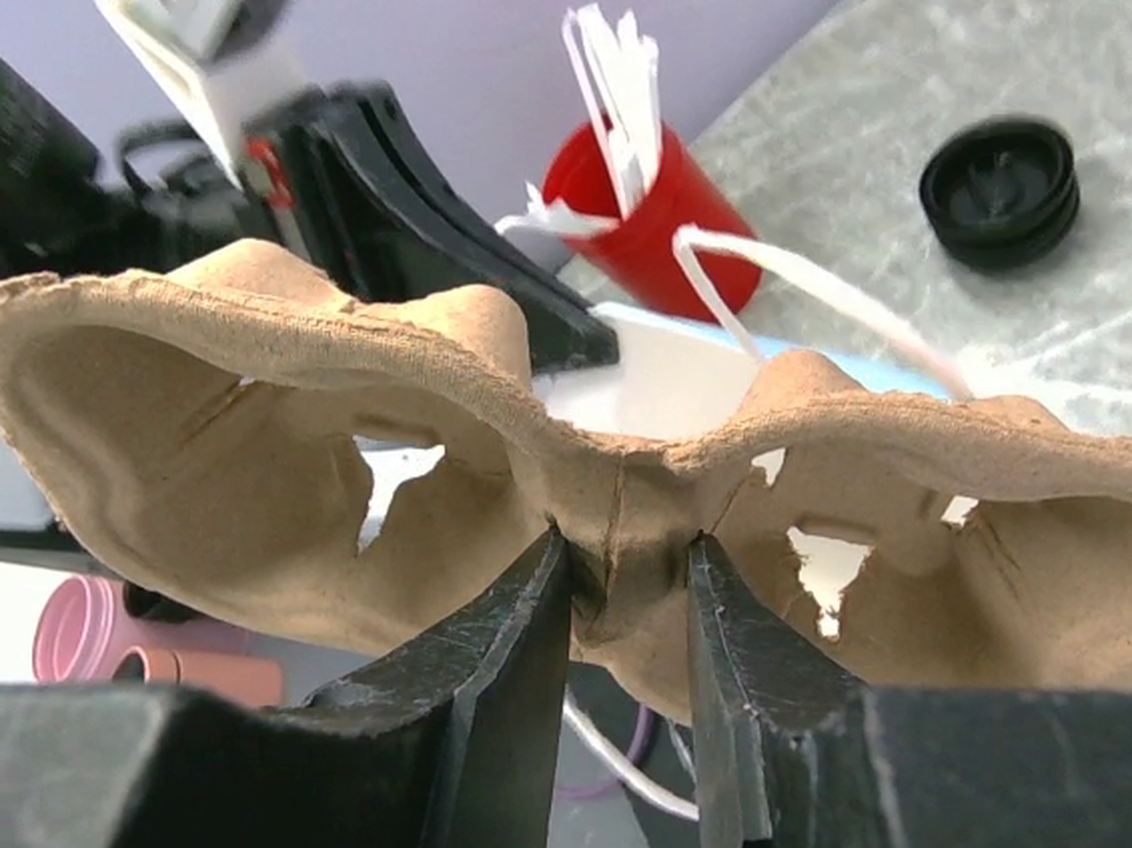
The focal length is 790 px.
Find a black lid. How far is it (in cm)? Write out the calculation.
Position in the image: (998, 193)
Edge pixels: (971, 126), (1037, 257)
Span in pixels = √((1037 − 971)² + (257 − 126)²) = 147 px
Actual span ≈ 9.6 cm
Distance from the camera = focal length × actual span ÷ span in pixels = 790 × 9.6 ÷ 147 = 51.6 cm
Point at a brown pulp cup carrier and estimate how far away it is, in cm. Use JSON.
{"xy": [215, 484], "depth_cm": 16.8}
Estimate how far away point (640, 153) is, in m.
0.51
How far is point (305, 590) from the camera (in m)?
0.18
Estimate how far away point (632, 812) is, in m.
0.55
